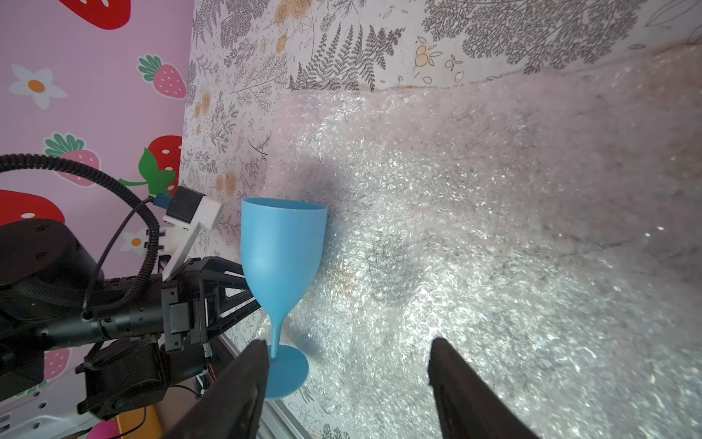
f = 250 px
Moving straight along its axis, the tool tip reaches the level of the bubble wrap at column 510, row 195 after nine centimetres.
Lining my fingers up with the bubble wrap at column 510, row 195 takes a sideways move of eleven centimetres to the right.
